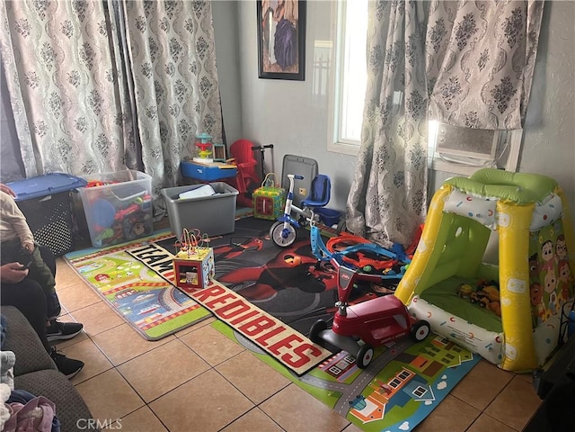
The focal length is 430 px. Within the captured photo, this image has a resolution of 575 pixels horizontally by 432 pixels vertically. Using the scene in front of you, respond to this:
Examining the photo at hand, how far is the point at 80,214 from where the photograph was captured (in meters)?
3.19

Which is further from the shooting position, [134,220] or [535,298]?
[134,220]

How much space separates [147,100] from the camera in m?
3.38

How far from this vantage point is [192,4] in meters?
3.52

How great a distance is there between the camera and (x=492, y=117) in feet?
7.76

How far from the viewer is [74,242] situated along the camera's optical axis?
3.15 m

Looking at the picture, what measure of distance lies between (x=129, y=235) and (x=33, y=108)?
109 centimetres

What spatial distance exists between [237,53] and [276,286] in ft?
7.99

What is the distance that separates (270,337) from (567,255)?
152 cm

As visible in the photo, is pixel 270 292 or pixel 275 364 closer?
pixel 275 364

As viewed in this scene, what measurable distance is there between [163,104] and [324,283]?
2060mm

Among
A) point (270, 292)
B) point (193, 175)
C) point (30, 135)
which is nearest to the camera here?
point (270, 292)

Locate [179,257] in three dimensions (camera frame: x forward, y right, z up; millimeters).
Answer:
(2541, -644, -248)

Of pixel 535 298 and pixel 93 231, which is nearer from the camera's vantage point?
pixel 535 298

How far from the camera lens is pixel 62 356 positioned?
72.9 inches

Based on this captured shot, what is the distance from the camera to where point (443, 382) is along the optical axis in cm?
181

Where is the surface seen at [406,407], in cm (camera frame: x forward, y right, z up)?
(168, 47, -75)

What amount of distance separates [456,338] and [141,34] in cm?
301

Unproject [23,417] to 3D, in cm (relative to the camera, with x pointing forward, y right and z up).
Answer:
(107, -66, -50)

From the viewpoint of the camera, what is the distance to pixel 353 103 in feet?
10.9

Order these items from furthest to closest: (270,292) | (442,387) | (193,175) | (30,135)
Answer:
(193,175)
(30,135)
(270,292)
(442,387)

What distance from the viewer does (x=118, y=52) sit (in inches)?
126

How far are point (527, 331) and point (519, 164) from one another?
103cm
